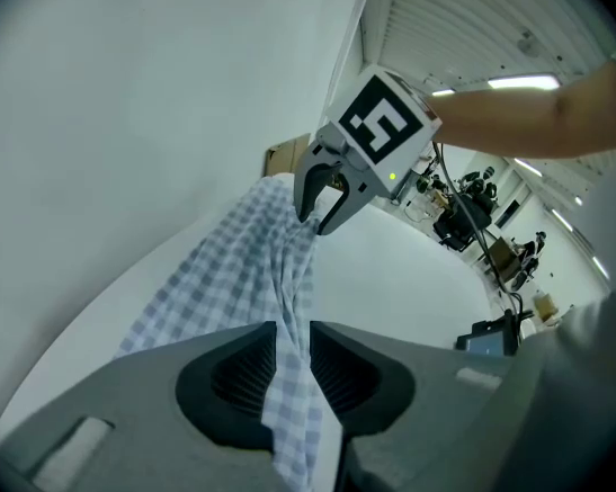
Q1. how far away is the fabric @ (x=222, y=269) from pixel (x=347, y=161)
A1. Roughly 18.9 centimetres in a straight line.

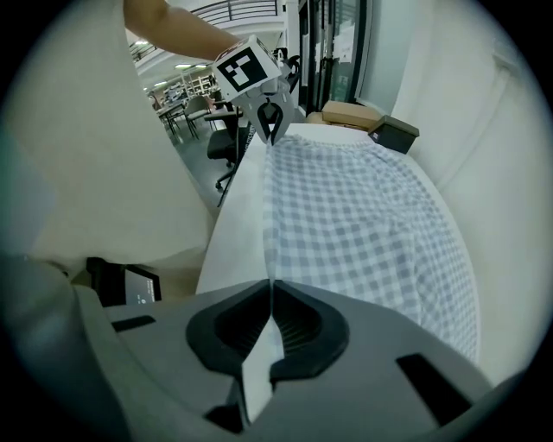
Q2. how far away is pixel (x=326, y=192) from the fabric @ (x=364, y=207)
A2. Roughly 7.3 centimetres in a straight line.

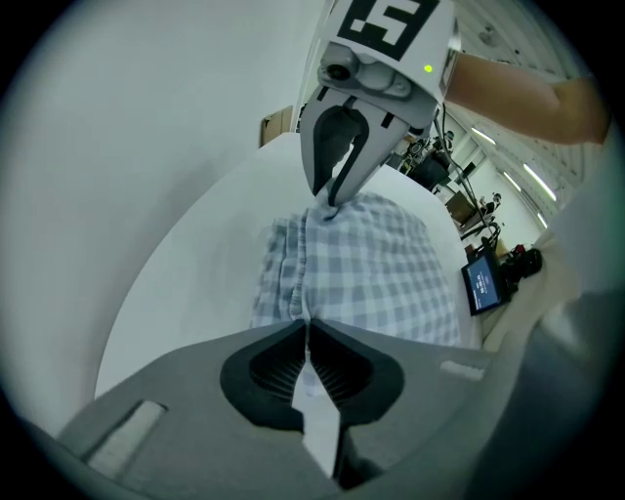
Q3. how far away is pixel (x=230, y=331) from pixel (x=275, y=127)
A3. Roughly 96.1 centimetres in a straight line.

